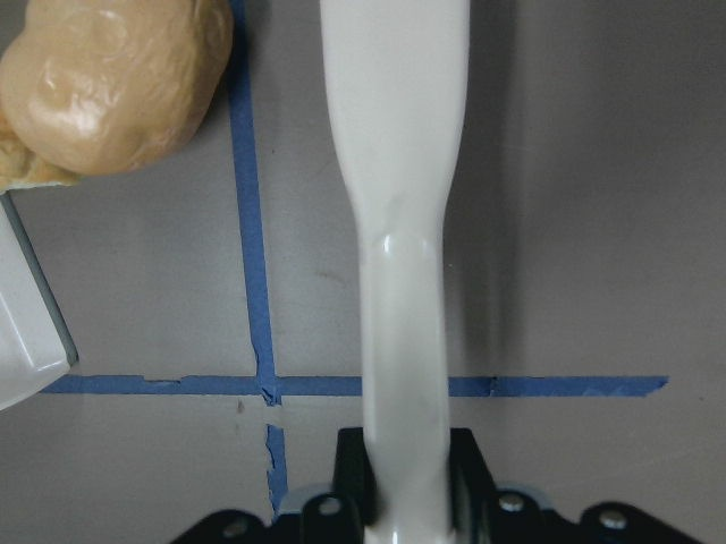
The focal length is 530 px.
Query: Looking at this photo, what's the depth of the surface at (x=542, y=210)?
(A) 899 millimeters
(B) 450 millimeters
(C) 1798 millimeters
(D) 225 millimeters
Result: D
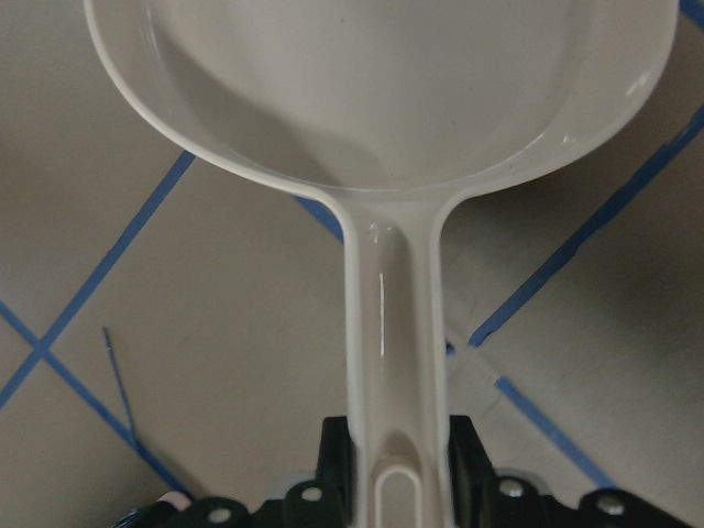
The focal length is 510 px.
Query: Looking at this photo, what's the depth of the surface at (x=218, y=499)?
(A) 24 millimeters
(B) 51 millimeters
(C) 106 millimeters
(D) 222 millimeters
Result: C
